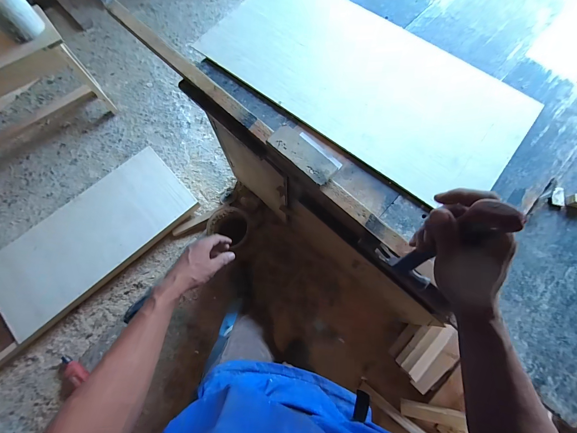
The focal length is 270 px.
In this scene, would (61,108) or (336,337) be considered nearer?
(336,337)

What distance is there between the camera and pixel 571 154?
74.5 cm

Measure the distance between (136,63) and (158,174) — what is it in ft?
3.058

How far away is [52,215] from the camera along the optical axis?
4.844 ft

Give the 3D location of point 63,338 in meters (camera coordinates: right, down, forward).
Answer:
(-1.114, 0.601, 1.323)

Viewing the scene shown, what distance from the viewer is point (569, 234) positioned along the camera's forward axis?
0.677 m

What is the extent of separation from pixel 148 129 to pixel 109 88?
428 millimetres

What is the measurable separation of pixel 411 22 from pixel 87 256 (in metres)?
1.786

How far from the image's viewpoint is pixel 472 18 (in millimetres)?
906

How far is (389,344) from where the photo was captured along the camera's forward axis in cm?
118.5

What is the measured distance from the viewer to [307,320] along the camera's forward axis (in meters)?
1.354

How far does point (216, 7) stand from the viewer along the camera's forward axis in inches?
80.58

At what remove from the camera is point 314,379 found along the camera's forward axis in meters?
0.559

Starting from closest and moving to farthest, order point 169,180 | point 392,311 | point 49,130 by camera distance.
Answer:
1. point 392,311
2. point 169,180
3. point 49,130

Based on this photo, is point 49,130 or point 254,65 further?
point 49,130

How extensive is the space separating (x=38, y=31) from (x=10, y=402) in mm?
1744

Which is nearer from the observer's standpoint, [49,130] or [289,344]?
[289,344]

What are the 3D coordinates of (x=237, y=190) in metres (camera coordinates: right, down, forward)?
(-0.296, -0.151, 1.548)

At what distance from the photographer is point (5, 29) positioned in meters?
1.209

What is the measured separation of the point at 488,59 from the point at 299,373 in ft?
3.511

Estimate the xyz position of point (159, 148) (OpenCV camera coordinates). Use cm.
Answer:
(-80.4, -42.7, 167.0)

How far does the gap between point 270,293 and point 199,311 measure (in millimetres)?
382

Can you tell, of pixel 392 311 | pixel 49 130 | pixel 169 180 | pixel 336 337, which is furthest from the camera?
pixel 49 130
